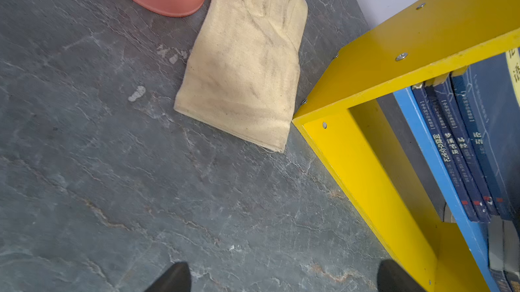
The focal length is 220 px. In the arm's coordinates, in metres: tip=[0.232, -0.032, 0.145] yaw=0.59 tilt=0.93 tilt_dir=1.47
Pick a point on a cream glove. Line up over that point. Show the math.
Cream glove: at (239, 85)
Going straight down, the gripper lands at: (177, 236)
Error right in the image ≈ 0.054 m
Error up in the image ≈ 0.148 m
Image right, in the arm's axes = (cos(yaw), sin(yaw)) = (cos(0.59), sin(0.59)) = (0.831, 0.556)
Image up, in the arm's axes = (-sin(yaw), cos(yaw)) = (-0.556, 0.831)
Move = error right × image right + error up × image up = 0.054 × (0.831, 0.556) + 0.148 × (-0.556, 0.831) = (-0.037, 0.153) m
Target = tip + move = (0.232, -0.032) + (-0.037, 0.153) = (0.195, 0.121) m
Distance to move = √((-0.037)² + 0.153²) = 0.157 m
Lined up already (within 0.02 m)? 0.157 ≥ 0.02, so no
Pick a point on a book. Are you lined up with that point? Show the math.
Book: at (419, 88)
Going straight down, the gripper lands at: (177, 236)
Error right in the image ≈ 0.147 m
Error up in the image ≈ 0.118 m
Image right, in the arm's axes = (cos(yaw), sin(yaw)) = (cos(0.59), sin(0.59)) = (0.831, 0.556)
Image up, in the arm's axes = (-sin(yaw), cos(yaw)) = (-0.556, 0.831)
Move = error right × image right + error up × image up = 0.147 × (0.831, 0.556) + 0.118 × (-0.556, 0.831) = (0.057, 0.180) m
Target = tip + move = (0.232, -0.032) + (0.057, 0.180) = (0.289, 0.148) m
Distance to move = √(0.057² + 0.180²) = 0.189 m
Lined up (within 0.02 m)? 0.189 ≥ 0.02, so no
